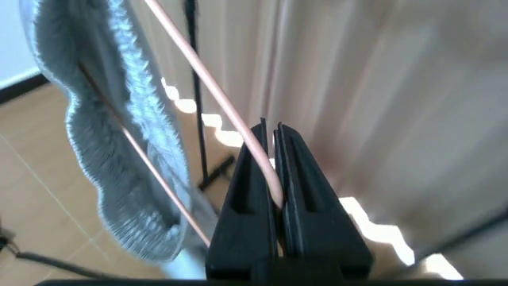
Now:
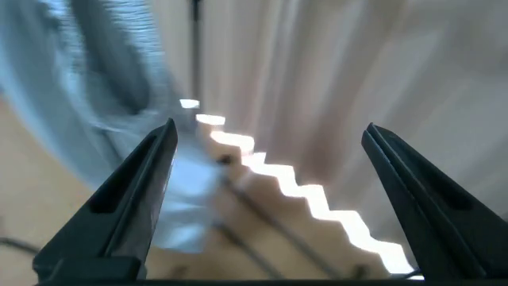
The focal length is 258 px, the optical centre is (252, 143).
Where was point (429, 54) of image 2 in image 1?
[420, 50]
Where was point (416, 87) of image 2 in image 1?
[410, 82]
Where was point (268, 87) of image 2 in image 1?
[266, 87]
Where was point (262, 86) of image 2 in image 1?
[260, 86]
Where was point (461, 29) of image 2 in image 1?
[450, 25]
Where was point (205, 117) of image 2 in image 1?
[205, 118]
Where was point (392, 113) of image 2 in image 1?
[388, 107]
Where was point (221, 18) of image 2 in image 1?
[214, 23]
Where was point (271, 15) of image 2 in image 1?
[264, 18]
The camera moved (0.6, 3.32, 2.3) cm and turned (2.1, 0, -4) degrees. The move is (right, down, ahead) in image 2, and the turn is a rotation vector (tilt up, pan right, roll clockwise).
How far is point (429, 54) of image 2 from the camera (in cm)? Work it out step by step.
Same point in image 1: (420, 50)
Lens distortion: small
With the camera's turn undone = (420, 50) rotated by (-2.1, 0, 4) degrees = (424, 72)
Shift in y = 72 - 54 = 18 px
Pixels from centre = 72 - 143 = -71 px
Depth = (focal length × move down - pixels from centre × move ahead) / shift = (258 × 3.32 - (-71) × 2.3) / 18 = (856.56 - (-163.3)) / 18 = 1019.86 / 18 = 56.7 cm
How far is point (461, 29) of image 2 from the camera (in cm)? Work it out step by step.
Same point in image 1: (450, 25)
Lens distortion: small
With the camera's turn undone = (450, 25) rotated by (-2.1, 0, 4) degrees = (454, 50)
Shift in y = 50 - 29 = 21 px
Pixels from centre = 50 - 143 = -93 px
Depth = (focal length × move down - pixels from centre × move ahead) / shift = (258 × 3.32 - (-93) × 2.3) / 21 = (856.56 - (-213.9)) / 21 = 1070.46 / 21 = 51.0 cm
